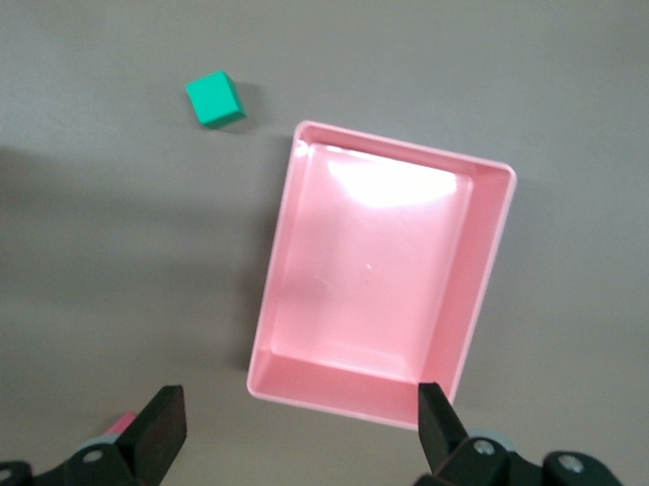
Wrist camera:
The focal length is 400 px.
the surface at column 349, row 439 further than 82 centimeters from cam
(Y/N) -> N
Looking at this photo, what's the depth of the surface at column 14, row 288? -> 56 centimeters
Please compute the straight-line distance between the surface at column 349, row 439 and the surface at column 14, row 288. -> 53 centimeters
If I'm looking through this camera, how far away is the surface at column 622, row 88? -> 49 centimeters
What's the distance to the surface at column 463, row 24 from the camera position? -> 49 centimeters
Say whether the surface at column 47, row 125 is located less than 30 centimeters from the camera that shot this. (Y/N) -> N
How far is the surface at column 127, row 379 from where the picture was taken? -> 57 centimeters
